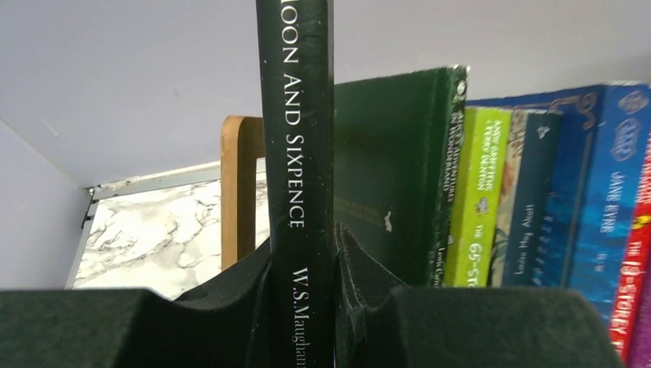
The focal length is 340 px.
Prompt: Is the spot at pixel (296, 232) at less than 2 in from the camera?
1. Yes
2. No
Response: 2. No

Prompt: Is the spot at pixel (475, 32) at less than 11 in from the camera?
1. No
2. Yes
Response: 1. No

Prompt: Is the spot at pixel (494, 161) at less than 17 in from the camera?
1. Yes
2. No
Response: 1. Yes

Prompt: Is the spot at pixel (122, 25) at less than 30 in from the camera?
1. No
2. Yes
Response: 2. Yes

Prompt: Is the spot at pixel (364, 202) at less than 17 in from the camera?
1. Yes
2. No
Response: 1. Yes

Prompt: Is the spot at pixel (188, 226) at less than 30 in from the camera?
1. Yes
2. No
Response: 1. Yes

